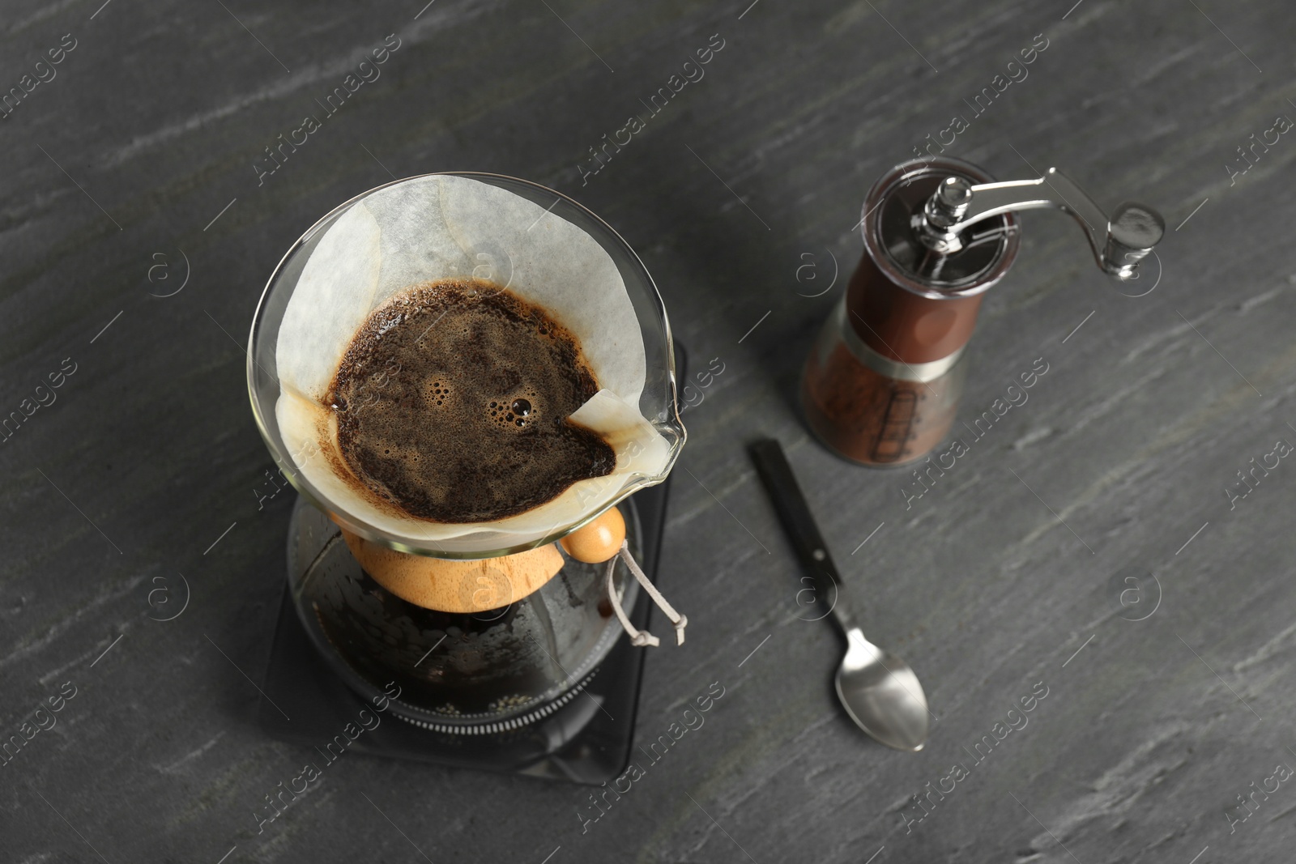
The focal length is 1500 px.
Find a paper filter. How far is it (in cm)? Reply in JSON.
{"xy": [462, 248], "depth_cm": 49.6}
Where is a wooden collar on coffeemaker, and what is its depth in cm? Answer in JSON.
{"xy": [483, 572], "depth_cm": 50.8}
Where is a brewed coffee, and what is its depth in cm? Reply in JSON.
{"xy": [463, 406], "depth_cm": 49.2}
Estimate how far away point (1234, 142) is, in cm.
71.3
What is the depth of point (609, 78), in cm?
70.4
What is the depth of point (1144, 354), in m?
0.682
